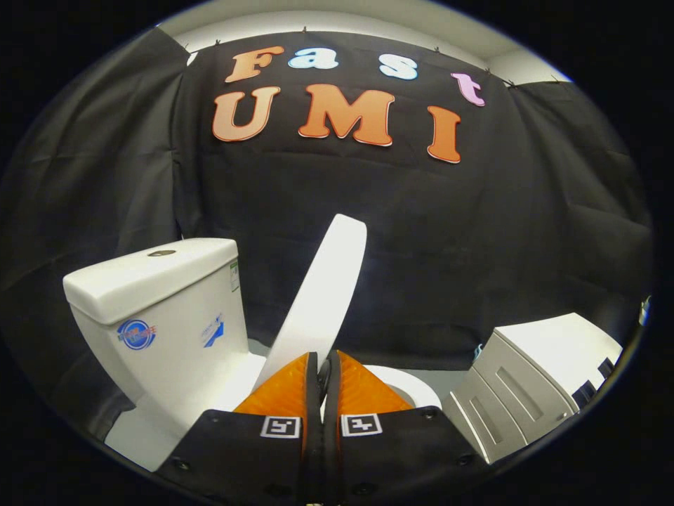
**Question:** If I'm looking through this camera, how far away is the point at (373, 409), in m? Leave out the unit.
**Answer:** 0.072

**Question:** between the seat @ (410, 389) and the point at (213, 157) which is further from camera
**Answer:** point at (213, 157)

**Question:** If I'm looking through this camera, how far away is the point at (244, 300), in m? Leave out the unit.
**Answer:** 1.136

**Question:** Let me know the depth of the point at (217, 406). Report lengths in m. Leave out the unit.
**Answer:** 0.328

**Question:** please estimate depth for the point at (273, 126)
Report lengths in m. Leave out the unit.
**Answer:** 0.879

**Question:** 0.7 m — is the point at (461, 361) closer than that to the camera? Write 1 for yes and 0 for no.
**Answer:** 0

**Question:** Find the distance between the point at (196, 301) and the camera. Report lengths in m. Leave out the unit.
**Answer:** 0.319

**Question:** What is the true 3D distance from the point at (244, 300) to the seat @ (410, 389), in m? Leave out the unit.
**Answer:** 0.985

